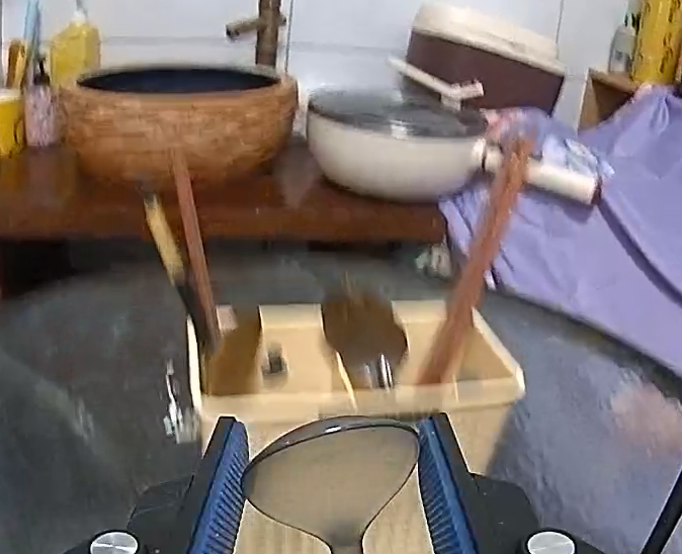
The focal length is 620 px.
1. Along the camera's viewing axis, how much farther is the spot at [501, 380] than the spot at [228, 445]? Roughly is fine.
In this image, the spot at [501, 380] is behind the spot at [228, 445] by roughly 149 mm.
2. The spot at [649, 216] vs the spot at [135, 434]: how much deeper into the scene is the first? Roughly is fine.
Seen from the camera, the spot at [649, 216] lies further off than the spot at [135, 434] by about 444 mm.
3. What's the depth of the spot at [404, 57] in this frame? Roughly is fine.
The distance from the camera to the spot at [404, 57] is 1231 mm.
